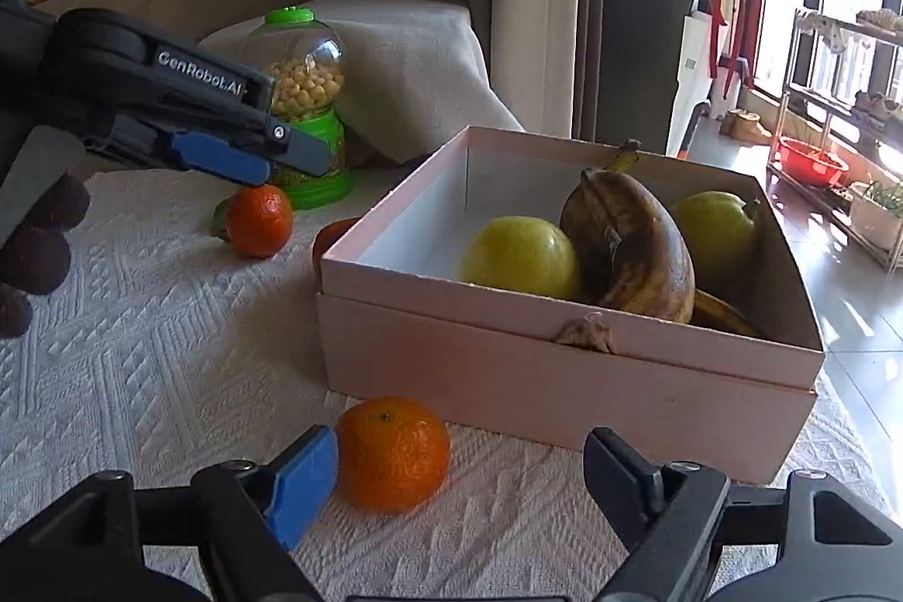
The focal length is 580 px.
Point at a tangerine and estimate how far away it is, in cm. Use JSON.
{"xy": [394, 444], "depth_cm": 18.6}
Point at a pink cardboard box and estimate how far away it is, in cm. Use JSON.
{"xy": [729, 402], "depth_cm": 19.1}
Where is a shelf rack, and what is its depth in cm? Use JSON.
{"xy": [832, 108], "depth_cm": 180.0}
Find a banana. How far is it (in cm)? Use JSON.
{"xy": [630, 248], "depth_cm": 24.1}
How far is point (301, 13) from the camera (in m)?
0.369
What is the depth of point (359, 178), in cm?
46.8
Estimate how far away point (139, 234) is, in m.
0.381
